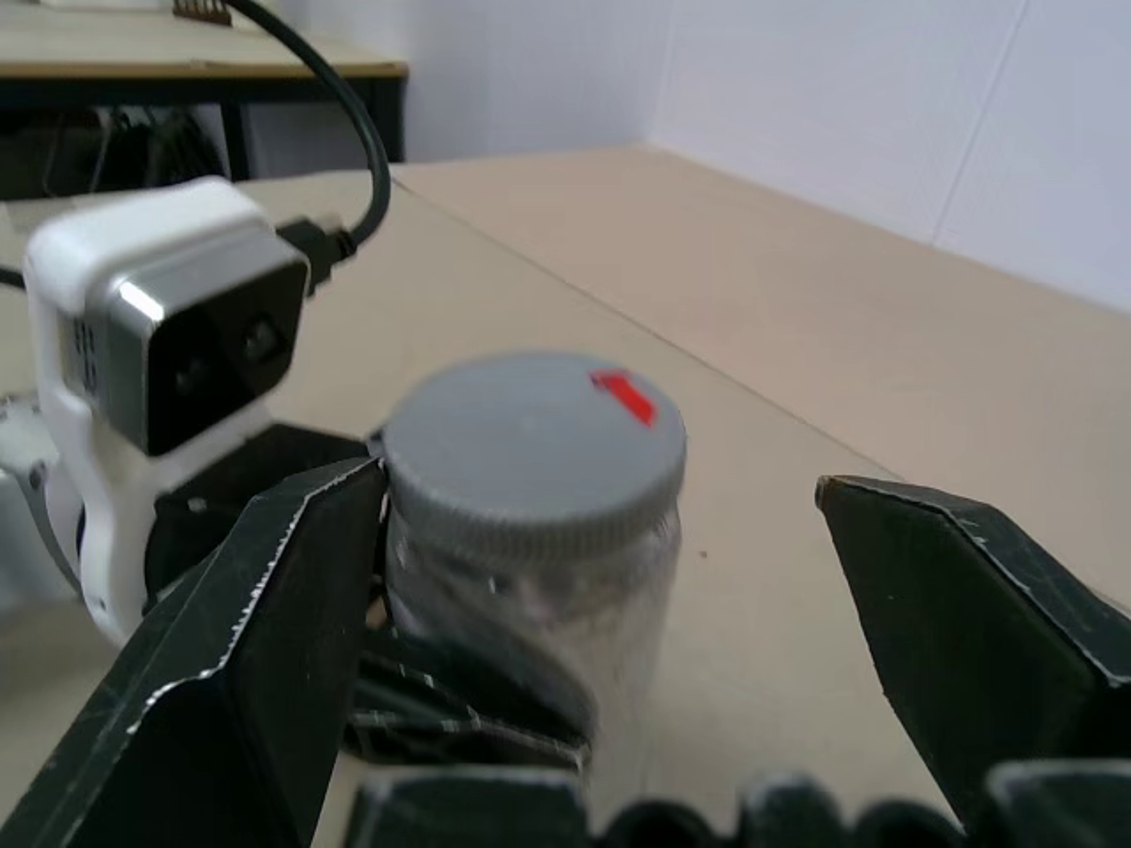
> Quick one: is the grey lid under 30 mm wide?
Nope.
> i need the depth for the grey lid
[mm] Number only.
105
